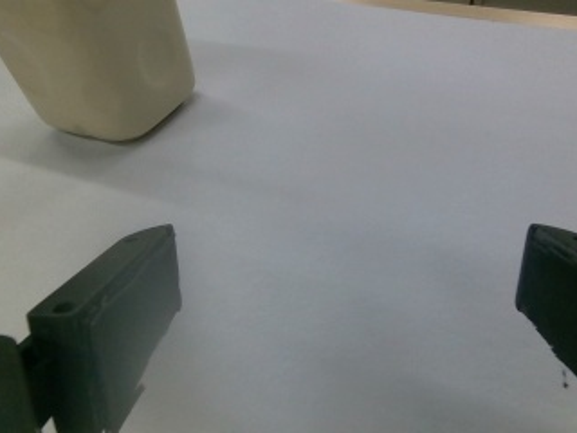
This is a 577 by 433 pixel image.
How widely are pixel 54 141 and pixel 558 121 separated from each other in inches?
11.98

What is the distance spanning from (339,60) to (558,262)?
25.6cm

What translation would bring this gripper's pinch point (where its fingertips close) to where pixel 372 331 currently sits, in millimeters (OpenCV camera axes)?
(15, 35, 30)

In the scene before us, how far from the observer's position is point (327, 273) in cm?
16.1

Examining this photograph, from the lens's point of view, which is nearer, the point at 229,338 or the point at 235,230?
the point at 229,338

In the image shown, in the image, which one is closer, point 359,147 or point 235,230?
point 235,230

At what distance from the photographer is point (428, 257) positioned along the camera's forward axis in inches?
6.34

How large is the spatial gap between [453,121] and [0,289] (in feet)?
0.797

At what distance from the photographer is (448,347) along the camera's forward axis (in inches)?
5.25

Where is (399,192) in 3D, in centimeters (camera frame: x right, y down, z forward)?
(5.5, -1.2, 19.1)

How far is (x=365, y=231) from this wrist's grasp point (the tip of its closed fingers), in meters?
0.066

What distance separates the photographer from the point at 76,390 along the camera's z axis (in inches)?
2.52

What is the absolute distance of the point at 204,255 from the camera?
0.174 metres

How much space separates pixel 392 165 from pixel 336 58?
135 mm

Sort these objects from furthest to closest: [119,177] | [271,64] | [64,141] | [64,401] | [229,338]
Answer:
[271,64] > [64,141] > [119,177] > [229,338] > [64,401]

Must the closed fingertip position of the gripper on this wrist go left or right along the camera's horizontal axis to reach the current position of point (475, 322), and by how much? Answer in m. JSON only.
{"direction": "right", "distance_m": 0.052}

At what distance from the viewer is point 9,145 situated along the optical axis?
0.824ft

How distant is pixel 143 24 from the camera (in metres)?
0.212

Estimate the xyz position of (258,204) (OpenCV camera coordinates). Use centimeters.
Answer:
(-1.4, -0.6, 19.4)

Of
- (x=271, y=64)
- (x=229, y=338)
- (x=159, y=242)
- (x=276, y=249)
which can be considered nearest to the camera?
(x=159, y=242)

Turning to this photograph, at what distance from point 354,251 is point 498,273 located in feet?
0.193

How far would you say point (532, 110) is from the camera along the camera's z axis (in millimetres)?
229

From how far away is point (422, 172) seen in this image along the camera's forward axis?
19.9cm

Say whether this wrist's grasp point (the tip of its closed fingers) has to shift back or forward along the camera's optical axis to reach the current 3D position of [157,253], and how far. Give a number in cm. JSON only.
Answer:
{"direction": "back", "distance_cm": 2.4}

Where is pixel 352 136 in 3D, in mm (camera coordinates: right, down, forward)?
(38, -47, 227)

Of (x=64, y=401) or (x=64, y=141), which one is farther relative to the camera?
(x=64, y=141)
